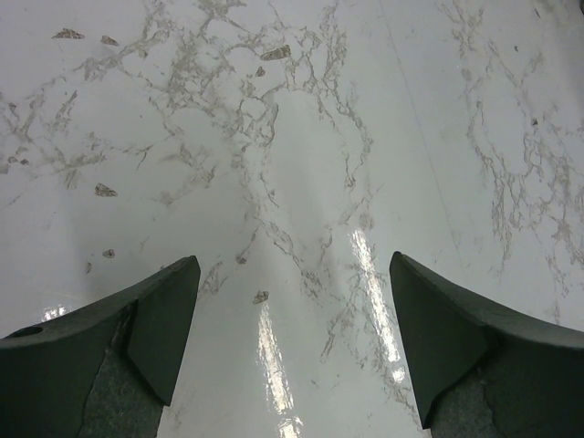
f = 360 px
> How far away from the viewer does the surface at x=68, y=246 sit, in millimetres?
Roughly 178 mm from the viewpoint.
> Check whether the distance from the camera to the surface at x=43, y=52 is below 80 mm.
No
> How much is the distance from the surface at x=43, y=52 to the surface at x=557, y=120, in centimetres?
About 46.2 cm, straight-line.
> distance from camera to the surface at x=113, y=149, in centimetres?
The camera is 19.6 cm from the surface at x=113, y=149.
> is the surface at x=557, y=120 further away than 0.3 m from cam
Yes
